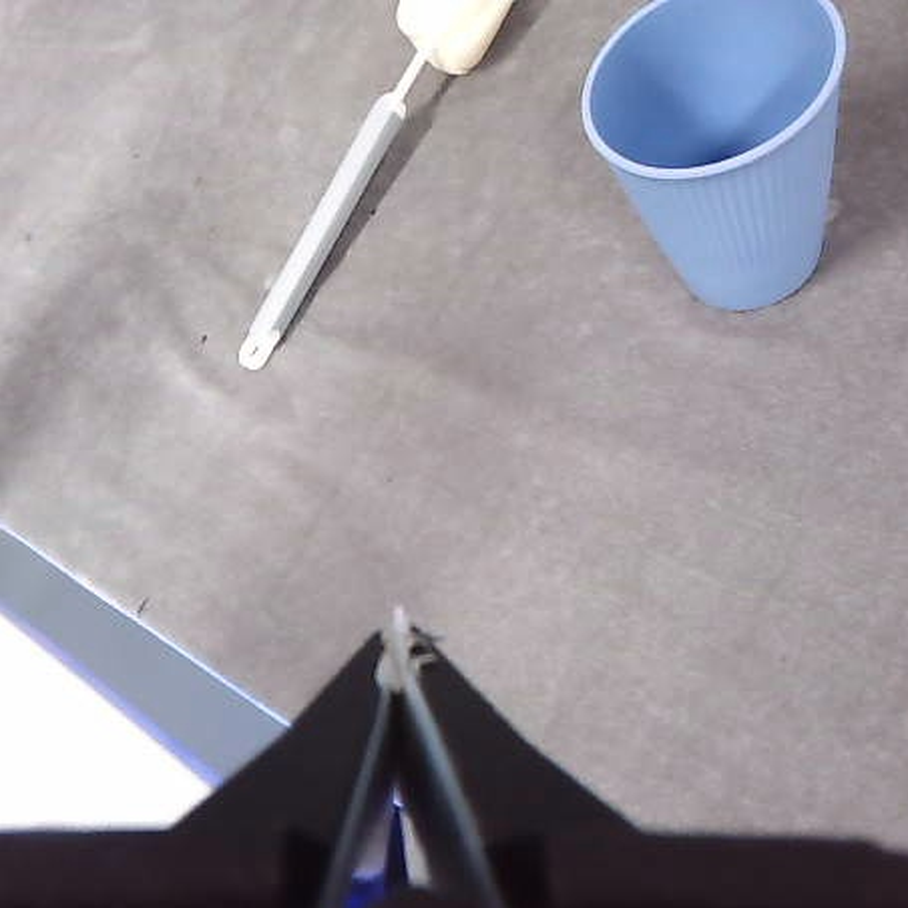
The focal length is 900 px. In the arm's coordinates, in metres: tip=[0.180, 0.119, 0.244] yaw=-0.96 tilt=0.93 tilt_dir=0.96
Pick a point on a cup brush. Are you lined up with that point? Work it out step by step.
Cup brush: at (342, 189)
Spot straight below the gripper: (676, 858)
Offset right in the image ≈ -0.128 m
Offset up in the image ≈ 0.335 m
Image right, in the arm's axes = (cos(yaw), sin(yaw)) = (cos(-0.96), sin(-0.96)) = (0.574, -0.819)
Image up, in the arm's axes = (-sin(yaw), cos(yaw)) = (0.819, 0.574)
Move = offset right × image right + offset up × image up = -0.128 × (0.574, -0.819) + 0.335 × (0.819, 0.574) = (0.201, 0.297) m
Target = tip + move = (0.180, 0.119) + (0.201, 0.297) = (0.381, 0.416) m
Distance to move = √(0.201² + 0.297²) = 0.359 m
Lined up (within 0.02 m)? 0.359 ≥ 0.02, so no
